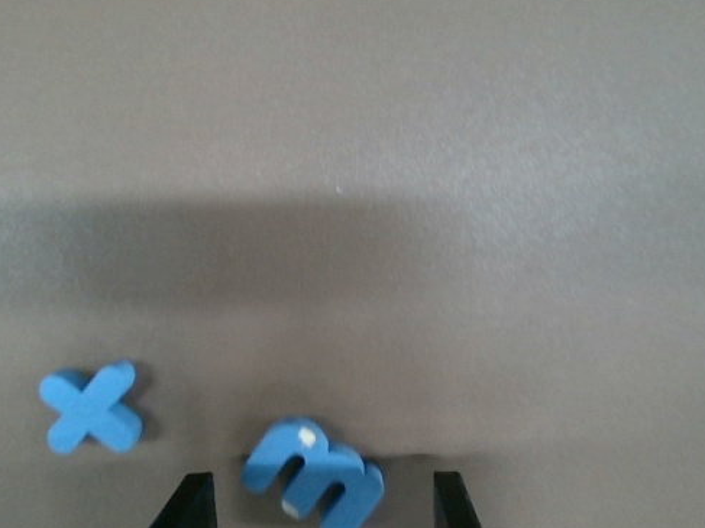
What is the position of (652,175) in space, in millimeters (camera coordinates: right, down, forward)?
(82, -24, 153)

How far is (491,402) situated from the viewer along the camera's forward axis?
0.519 feet

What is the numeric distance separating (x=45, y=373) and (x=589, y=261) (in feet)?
0.519

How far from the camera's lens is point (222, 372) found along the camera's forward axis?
15.9 centimetres

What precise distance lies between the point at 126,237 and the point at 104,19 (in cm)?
5.9

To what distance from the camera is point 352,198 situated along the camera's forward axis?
0.156m

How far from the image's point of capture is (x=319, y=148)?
15.5 centimetres

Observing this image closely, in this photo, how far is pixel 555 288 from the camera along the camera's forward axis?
0.156 meters

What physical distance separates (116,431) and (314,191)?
87mm

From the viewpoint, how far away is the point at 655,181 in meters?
0.154

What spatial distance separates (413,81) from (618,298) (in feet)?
0.272

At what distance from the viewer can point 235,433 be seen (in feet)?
0.527

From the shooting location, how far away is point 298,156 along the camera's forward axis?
0.509 feet

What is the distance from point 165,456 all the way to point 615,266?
14.0cm

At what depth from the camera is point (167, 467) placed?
16.2 centimetres

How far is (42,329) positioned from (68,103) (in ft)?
0.209

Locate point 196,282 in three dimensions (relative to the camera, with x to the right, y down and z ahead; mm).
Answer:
(-44, 5, 158)

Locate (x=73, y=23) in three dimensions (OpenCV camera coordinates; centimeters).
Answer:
(-7.5, -6.5, 15.4)
